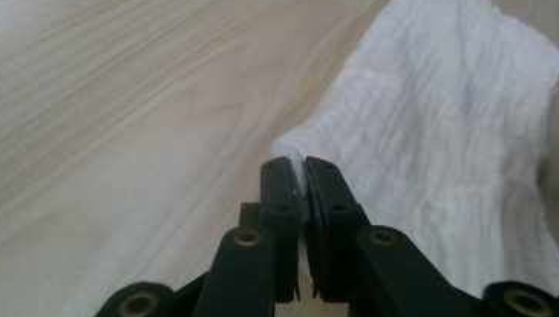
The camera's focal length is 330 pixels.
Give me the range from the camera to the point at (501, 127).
21.5 centimetres

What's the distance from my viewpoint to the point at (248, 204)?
9.2 centimetres

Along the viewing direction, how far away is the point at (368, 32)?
21.7 centimetres

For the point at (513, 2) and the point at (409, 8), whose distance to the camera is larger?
The point at (513, 2)

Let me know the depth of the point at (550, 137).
23.8 centimetres

